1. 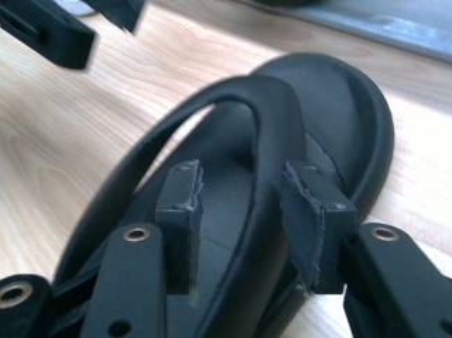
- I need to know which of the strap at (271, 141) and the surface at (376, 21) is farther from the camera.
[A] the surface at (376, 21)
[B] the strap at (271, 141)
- [A] the surface at (376, 21)
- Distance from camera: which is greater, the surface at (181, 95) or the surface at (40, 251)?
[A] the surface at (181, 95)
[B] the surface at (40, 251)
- [A] the surface at (181, 95)
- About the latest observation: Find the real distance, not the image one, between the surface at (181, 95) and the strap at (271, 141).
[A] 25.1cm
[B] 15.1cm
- [B] 15.1cm
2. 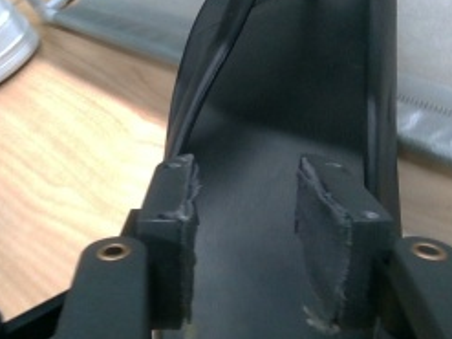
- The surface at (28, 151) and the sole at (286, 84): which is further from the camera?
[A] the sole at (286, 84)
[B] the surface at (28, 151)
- [B] the surface at (28, 151)
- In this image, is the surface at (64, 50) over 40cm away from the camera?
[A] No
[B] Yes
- [A] No
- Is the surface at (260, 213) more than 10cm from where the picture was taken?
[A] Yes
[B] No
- [A] Yes
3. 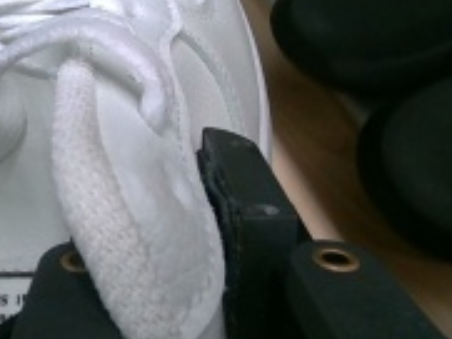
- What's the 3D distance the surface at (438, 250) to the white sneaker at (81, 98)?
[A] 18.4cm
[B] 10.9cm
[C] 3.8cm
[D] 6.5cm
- [A] 18.4cm
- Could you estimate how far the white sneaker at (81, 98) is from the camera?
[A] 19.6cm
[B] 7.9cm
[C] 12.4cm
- [B] 7.9cm
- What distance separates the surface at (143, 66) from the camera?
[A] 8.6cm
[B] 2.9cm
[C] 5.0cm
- [A] 8.6cm
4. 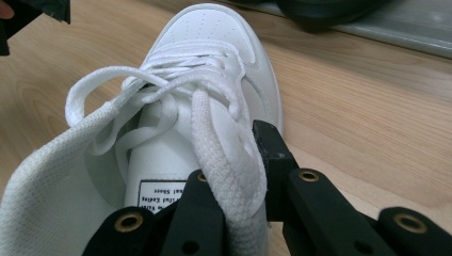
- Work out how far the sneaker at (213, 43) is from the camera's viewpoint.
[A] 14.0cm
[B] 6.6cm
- [A] 14.0cm
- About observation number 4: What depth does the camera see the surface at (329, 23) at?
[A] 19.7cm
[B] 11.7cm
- [A] 19.7cm
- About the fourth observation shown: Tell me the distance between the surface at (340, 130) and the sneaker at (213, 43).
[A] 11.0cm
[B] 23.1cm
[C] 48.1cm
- [A] 11.0cm
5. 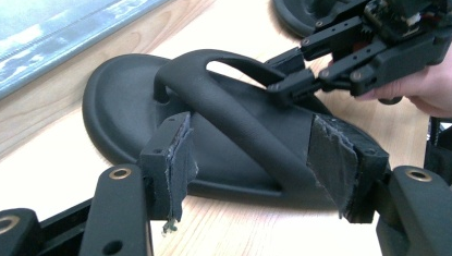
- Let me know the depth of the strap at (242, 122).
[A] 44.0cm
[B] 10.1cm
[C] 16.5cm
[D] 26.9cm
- [C] 16.5cm
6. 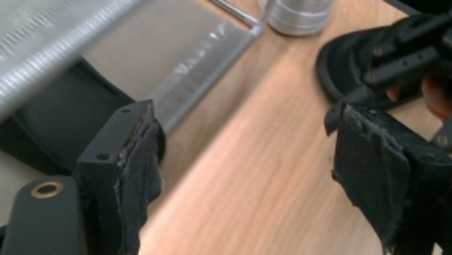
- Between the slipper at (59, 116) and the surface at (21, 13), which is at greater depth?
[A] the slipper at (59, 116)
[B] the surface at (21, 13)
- [A] the slipper at (59, 116)
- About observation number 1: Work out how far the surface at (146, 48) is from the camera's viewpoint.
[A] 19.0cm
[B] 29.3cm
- [B] 29.3cm
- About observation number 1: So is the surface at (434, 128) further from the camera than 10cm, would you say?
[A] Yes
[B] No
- [A] Yes
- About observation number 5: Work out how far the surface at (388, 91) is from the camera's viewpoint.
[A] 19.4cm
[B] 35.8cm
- [A] 19.4cm
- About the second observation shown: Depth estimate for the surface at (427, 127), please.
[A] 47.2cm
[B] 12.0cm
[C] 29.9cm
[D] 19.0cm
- [D] 19.0cm
